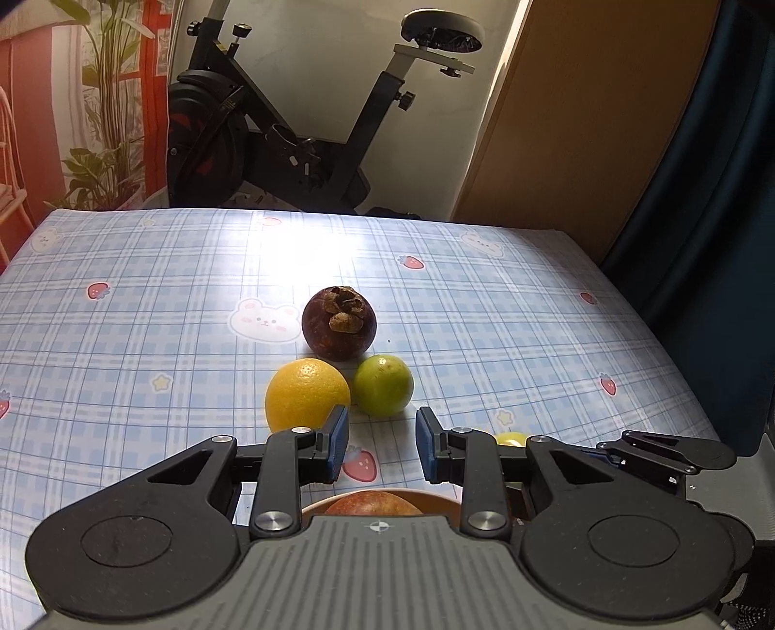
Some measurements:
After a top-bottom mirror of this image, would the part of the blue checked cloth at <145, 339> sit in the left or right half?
left

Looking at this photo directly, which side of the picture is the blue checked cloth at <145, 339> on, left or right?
left

